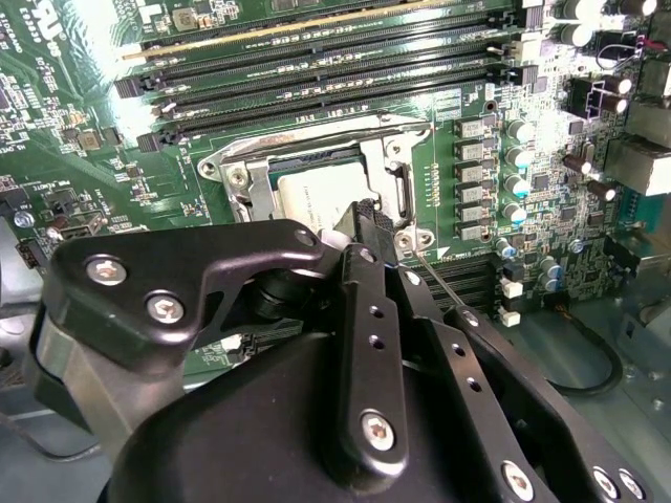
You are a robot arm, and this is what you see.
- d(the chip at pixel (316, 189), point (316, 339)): 10 cm
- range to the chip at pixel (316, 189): 18 cm
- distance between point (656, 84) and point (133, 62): 21 cm
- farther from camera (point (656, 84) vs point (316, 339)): Point (656, 84)
